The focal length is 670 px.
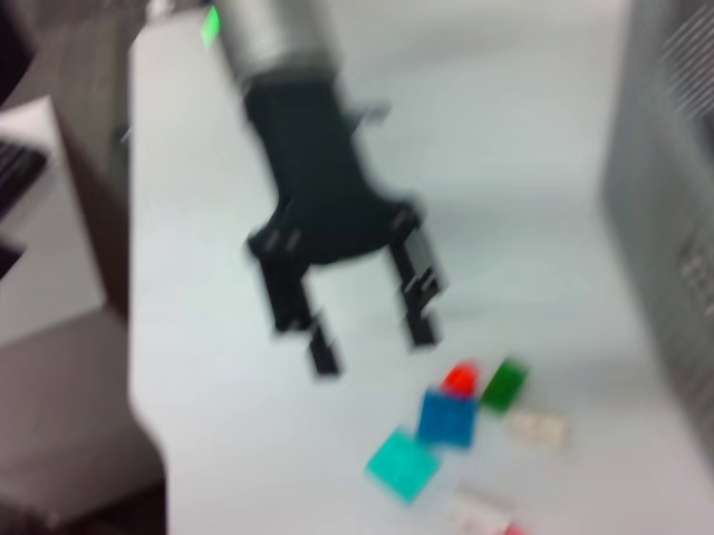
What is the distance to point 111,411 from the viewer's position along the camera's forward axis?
88.4cm

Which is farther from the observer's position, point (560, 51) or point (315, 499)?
point (560, 51)

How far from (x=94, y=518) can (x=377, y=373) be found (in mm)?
882

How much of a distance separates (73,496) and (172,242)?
723 mm

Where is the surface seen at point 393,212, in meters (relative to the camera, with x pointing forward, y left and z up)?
(0.293, -0.013, 0.026)

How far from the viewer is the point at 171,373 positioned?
0.434 metres

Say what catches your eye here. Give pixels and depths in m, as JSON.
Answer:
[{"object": "blue block", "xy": [447, 417], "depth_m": 0.384}, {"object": "small red block", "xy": [460, 379], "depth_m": 0.395}]

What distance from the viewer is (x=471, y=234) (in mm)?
461

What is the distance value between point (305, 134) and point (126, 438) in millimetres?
783

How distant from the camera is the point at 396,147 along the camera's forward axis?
0.514 meters

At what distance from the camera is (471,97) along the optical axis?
533 millimetres

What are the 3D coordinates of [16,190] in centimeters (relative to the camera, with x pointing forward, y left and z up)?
(81.1, 41.3, 9.7)

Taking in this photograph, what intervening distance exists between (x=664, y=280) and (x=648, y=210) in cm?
3.7

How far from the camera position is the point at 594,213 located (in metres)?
0.456

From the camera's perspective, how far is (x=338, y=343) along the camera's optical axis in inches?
16.90

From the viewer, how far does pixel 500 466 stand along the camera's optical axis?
0.374 meters

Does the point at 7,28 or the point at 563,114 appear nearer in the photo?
the point at 563,114

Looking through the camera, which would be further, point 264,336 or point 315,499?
point 264,336
